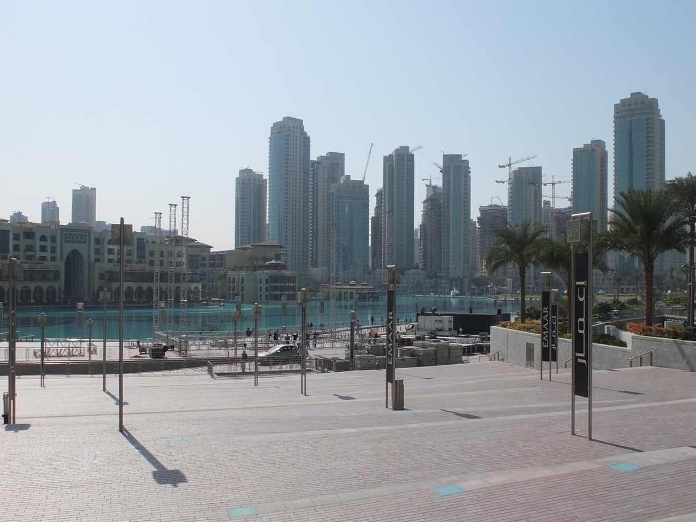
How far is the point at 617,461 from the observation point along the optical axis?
801 cm

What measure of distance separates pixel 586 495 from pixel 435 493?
1.62 meters

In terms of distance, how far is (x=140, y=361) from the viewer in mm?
36431

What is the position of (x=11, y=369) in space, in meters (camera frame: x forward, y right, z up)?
(11.94, -6.04, -1.97)

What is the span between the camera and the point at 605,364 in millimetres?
22337

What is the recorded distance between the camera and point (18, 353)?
43.2 metres

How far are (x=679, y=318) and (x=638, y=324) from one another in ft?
81.3

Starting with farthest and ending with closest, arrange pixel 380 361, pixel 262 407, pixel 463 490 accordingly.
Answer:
pixel 380 361 > pixel 262 407 > pixel 463 490

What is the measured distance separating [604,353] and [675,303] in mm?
59637

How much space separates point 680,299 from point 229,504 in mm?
80168

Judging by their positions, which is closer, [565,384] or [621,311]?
[565,384]

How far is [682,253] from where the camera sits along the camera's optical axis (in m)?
23.8

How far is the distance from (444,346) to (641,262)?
644 inches

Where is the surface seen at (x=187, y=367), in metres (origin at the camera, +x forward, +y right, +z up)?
(38.59, -9.42, -6.35)

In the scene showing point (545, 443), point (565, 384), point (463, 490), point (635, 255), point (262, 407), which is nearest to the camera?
point (463, 490)

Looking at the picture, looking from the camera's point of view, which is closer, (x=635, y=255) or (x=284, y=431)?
(x=284, y=431)

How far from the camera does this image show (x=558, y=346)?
24.6m

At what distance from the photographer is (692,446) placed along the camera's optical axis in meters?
8.62

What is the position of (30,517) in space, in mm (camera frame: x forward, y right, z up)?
(6450, -3122, -2533)

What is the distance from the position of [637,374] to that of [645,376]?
74 cm

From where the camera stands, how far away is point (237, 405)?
15.0m

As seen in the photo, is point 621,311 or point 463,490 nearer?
point 463,490

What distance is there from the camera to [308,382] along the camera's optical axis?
72.5ft
